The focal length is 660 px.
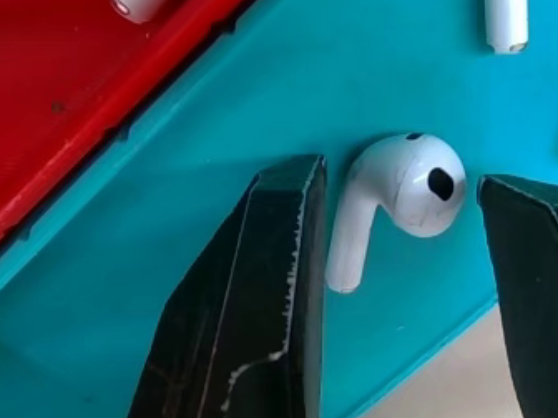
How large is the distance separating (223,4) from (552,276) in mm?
47

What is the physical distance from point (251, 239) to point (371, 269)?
0.043m

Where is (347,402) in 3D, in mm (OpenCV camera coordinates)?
(13, 36, 124)

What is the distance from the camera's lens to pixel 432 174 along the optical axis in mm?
96

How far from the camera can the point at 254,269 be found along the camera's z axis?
70 mm

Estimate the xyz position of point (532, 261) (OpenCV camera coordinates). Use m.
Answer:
(0.031, 0.007, 0.079)

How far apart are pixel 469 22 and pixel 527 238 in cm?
3.5

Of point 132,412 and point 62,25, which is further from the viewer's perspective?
point 62,25

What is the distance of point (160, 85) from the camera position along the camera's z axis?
7.1 cm

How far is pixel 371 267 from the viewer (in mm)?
112

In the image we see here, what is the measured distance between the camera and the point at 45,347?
0.111 m

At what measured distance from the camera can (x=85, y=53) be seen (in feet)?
0.310

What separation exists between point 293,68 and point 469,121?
30mm

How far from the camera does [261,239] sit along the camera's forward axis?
0.243 feet

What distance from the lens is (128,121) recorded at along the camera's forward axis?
0.237 ft

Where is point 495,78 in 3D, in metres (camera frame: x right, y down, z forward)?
(0.034, -0.021, 0.099)

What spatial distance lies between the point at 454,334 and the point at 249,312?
64 mm

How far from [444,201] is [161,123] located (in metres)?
0.046

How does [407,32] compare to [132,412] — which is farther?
[407,32]

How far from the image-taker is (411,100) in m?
0.100
